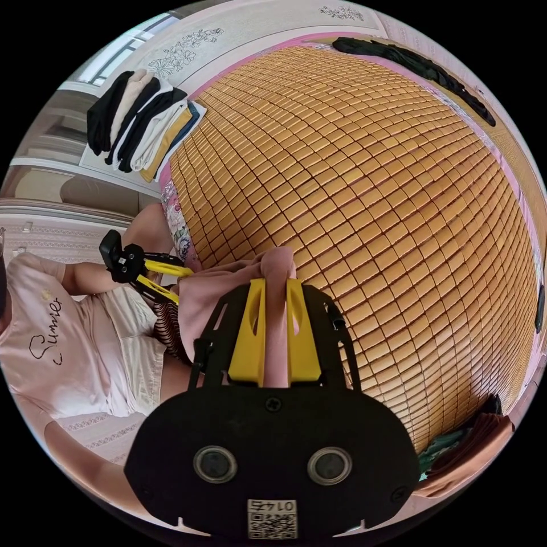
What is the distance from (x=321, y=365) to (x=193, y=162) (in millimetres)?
542

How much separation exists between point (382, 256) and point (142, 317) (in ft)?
2.09

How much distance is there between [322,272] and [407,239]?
156 millimetres

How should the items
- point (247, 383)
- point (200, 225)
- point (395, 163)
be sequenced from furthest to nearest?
point (200, 225) > point (395, 163) > point (247, 383)

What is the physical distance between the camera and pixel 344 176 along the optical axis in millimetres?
228

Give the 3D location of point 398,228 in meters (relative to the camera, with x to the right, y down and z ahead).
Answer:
(0.201, -0.081, 0.205)

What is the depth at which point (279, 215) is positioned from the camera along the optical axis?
269 millimetres

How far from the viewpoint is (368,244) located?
0.22m

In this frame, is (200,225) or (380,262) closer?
(380,262)

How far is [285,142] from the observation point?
26.1 centimetres

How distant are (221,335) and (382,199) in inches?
11.62

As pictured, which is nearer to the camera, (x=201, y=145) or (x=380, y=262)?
(x=380, y=262)

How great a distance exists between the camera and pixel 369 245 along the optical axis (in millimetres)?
224

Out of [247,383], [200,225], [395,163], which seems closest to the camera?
[247,383]

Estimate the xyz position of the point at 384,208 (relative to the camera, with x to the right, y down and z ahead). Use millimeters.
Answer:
(181, -115, 211)

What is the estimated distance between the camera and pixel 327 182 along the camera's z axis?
0.24 metres

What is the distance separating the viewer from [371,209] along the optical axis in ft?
0.72

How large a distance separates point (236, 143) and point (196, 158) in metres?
0.15

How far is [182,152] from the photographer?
0.39 metres

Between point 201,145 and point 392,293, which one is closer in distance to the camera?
point 392,293

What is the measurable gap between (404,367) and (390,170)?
1.149 ft

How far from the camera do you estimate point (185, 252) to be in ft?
1.18

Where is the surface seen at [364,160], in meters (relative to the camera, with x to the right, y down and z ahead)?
(0.162, -0.211, 0.213)
